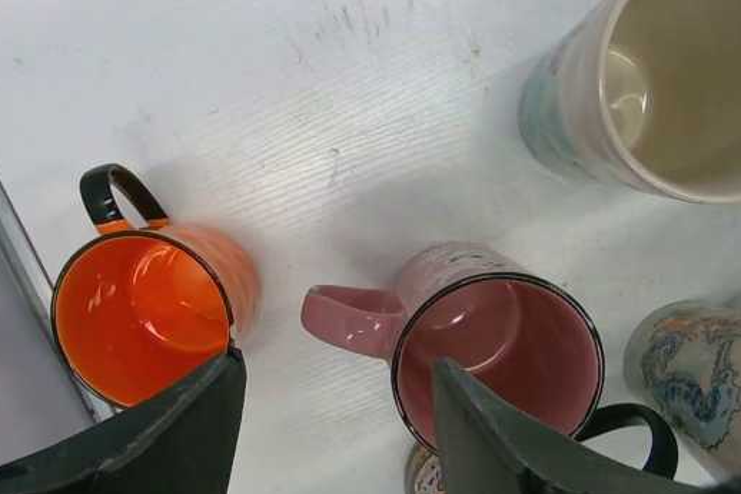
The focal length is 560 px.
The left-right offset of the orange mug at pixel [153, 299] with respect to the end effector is twelve centimetres to the left.
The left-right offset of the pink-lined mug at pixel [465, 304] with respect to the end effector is seven centimetres to the right.
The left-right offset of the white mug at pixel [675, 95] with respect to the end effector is seventeen centimetres to the right.
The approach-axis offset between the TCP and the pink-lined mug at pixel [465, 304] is thirteen centimetres.
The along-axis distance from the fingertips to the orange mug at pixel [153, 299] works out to thirteen centimetres.
